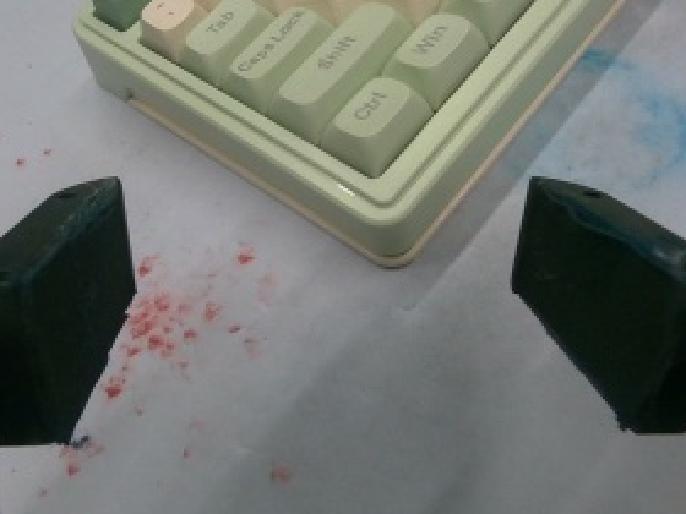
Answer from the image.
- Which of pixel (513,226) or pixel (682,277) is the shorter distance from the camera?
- pixel (682,277)
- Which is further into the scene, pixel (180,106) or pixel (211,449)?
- pixel (180,106)
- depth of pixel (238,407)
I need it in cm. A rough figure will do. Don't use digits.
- thirteen centimetres
